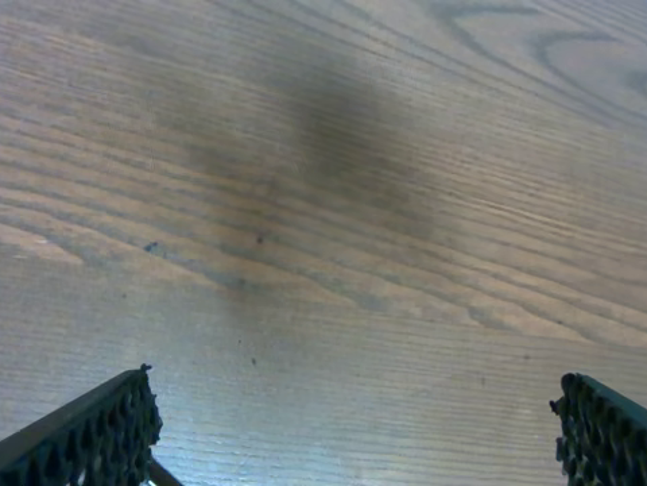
Report the depth value at the spot at (51,208).
Answer: Roughly 0.266 m.
Camera-to-spot at (333,459) range?
Answer: Depth: 0.261 m.
Relative to the spot at (174,273), how far back does the spot at (634,155) sit?
Answer: It's 0.095 m farther away.
I want to know how far the spot at (498,362) is from the camera.
Answer: Around 0.295 m.
Tell me the distance from the viewpoint to the spot at (10,404).
Answer: The spot at (10,404) sits about 0.240 m away.
